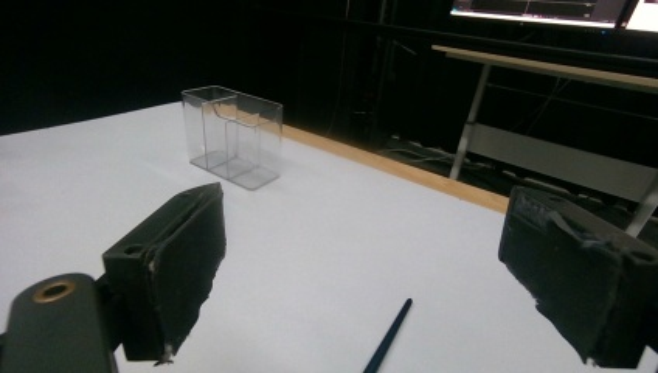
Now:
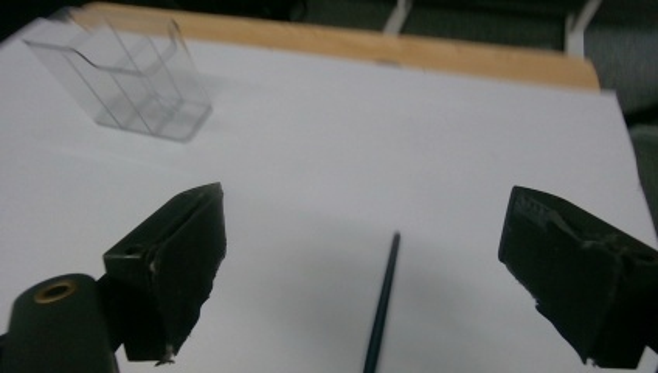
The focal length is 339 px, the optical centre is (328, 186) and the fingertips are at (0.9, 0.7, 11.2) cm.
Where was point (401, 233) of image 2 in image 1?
[413, 299]
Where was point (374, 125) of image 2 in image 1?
[407, 220]
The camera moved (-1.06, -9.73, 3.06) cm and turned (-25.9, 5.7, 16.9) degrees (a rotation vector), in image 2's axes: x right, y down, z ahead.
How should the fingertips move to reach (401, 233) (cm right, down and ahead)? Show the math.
Match in image 1: (413, 299)
Lens distortion: small
With the camera's turn undone = (413, 299) rotated by (25.9, -5.7, -16.9) degrees = (381, 120)
Disparity in y = 120 - 233 = -113 px
Pixels from centre = 120 - 186 = -66 px
Depth = (focal length × move down - pixels from centre × move ahead) / disparity = (339 × (-9.73) - (-66) × 3.06) / (-113) = (-3298.47 - (-201.96)) / (-113) = -3096.51 / (-113) = 27.4 cm
Right of the camera = (x - centre x) × depth / focal length = (401 - 328) × 27.4 / 339 = 5.9 cm
Down from the camera = (y - centre y) × depth / focal length = (233 - 186) × 27.4 / 339 = 3.8 cm
Offset = (right, down, depth) - fingertips = (5.9, 3.8, 27.4) - (0.9, 0.7, 11.2) = (5.0, 3.1, 16.2) cm
Is that point where the fingertips would close? no
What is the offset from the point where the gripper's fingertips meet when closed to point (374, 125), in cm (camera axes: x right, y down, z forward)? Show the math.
Match in image 1: (407, 220)
Lens distortion: small
With the camera's turn undone = (407, 220) rotated by (25.9, -5.7, -16.9) degrees = (360, 43)
Disparity in y = 43 - 125 = -82 px
Pixels from centre = 43 - 186 = -143 px
Depth = (focal length × move down - pixels from centre × move ahead) / disparity = (339 × (-9.73) - (-143) × 3.06) / (-82) = (-3298.47 - (-437.58)) / (-82) = -2860.89 / (-82) = 34.9 cm
Right of the camera = (x - centre x) × depth / focal length = (374 - 328) × 34.9 / 339 = 4.7 cm
Down from the camera = (y - centre y) × depth / focal length = (125 - 186) × 34.9 / 339 = -6.3 cm
Offset = (right, down, depth) - fingertips = (4.7, -6.3, 34.9) - (0.9, 0.7, 11.2) = (3.8, -7.0, 23.7) cm
Is that point where the fingertips would close? no
